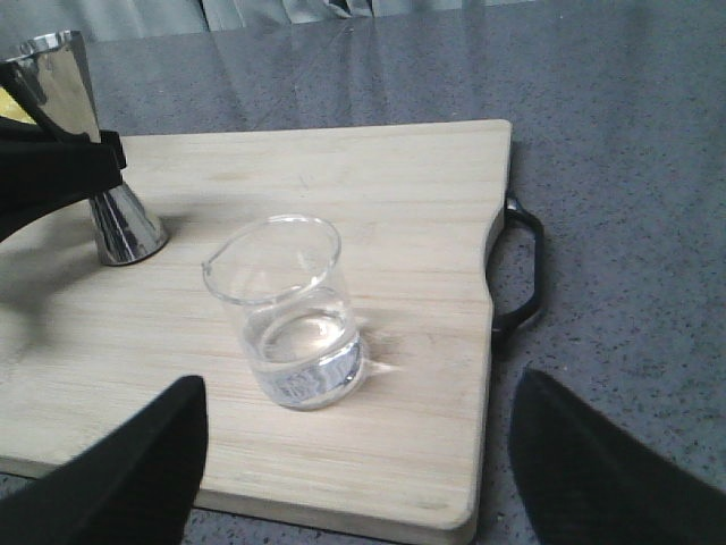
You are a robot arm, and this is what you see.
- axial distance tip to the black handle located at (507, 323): 113 mm
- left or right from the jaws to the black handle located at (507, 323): right
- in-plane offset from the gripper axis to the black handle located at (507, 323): right 61 mm, down 37 mm
